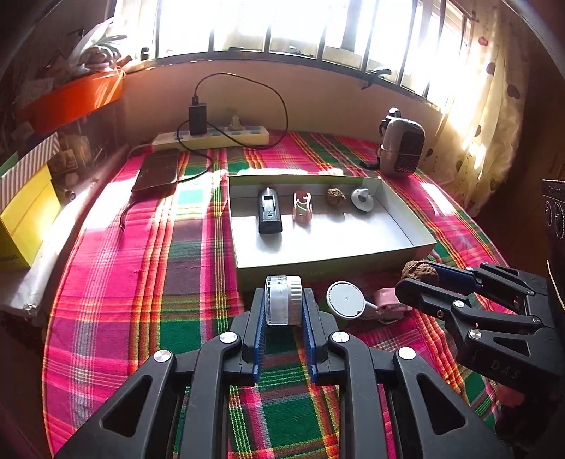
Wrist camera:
Of point (367, 343) and point (263, 315), the one farther from the camera is point (367, 343).
Out of the pink case located at (388, 298) and point (348, 248), closest to the camera is the pink case located at (388, 298).
The white round disc located at (345, 300) lies at roughly 16.2 cm from the camera.
The image puts point (300, 383) at a depth of 14.0 cm.
The distance between the lens and point (177, 367) is 6.5 cm.
